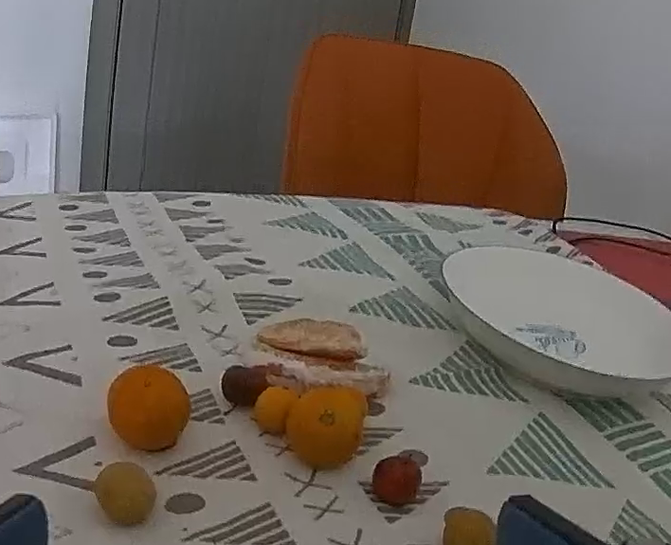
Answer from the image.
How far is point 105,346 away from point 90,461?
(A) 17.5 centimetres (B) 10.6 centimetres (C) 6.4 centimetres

(B) 10.6 centimetres

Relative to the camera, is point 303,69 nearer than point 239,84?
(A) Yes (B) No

(A) Yes

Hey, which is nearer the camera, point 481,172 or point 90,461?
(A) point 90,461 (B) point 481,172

(A) point 90,461

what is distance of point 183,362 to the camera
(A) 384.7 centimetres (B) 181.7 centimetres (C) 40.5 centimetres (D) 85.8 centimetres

(C) 40.5 centimetres

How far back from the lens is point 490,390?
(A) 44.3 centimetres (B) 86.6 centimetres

(A) 44.3 centimetres

